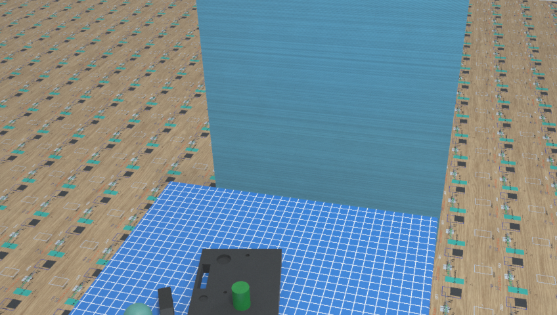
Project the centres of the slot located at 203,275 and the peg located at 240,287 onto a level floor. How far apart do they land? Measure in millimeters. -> ~90 mm
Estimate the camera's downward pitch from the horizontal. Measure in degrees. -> ~32°
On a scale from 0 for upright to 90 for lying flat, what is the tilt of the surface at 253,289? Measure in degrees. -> ~90°
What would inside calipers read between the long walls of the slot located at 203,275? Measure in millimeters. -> ~14 mm
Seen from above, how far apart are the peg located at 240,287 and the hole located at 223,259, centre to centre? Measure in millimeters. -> ~107 mm
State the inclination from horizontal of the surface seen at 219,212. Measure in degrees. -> ~0°
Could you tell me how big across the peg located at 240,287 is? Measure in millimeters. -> ~26 mm
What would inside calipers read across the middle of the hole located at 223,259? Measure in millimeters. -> ~24 mm
